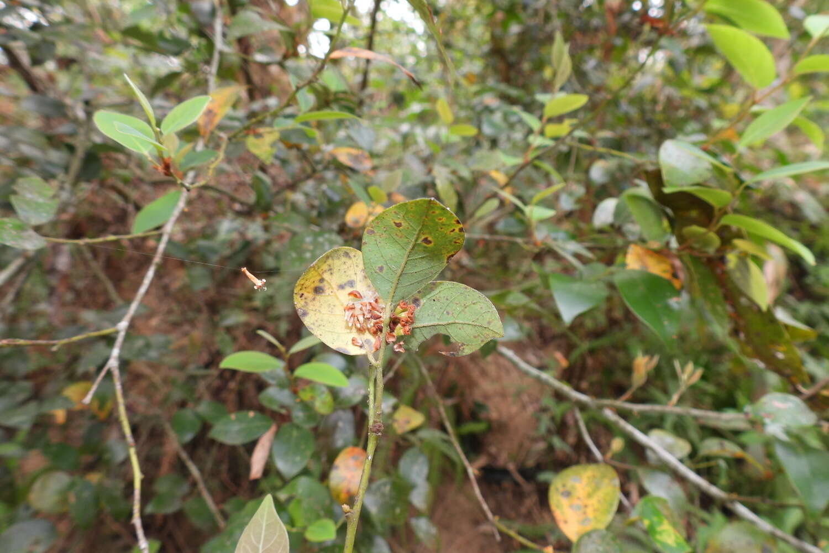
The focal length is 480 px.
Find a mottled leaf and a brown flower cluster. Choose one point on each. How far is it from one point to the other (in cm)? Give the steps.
Mottled leaf: pixel (454, 317), depth: about 25.5 cm
Brown flower cluster: pixel (374, 320), depth: about 25.7 cm
Gap in the image plane: about 4.3 cm
Depth gap = 25.7 - 25.5 = 0.2 cm
Total distance = sqrt(gap in the image plane^2 + depth gap^2) = sqrt(4.3^2 + 0.2^2) = 4.3 cm
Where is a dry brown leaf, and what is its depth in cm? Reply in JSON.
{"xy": [372, 56], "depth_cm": 39.2}
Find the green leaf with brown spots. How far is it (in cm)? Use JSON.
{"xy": [409, 247], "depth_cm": 24.3}
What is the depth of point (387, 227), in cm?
24.0
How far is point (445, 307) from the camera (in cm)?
25.7
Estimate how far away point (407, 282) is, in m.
0.250
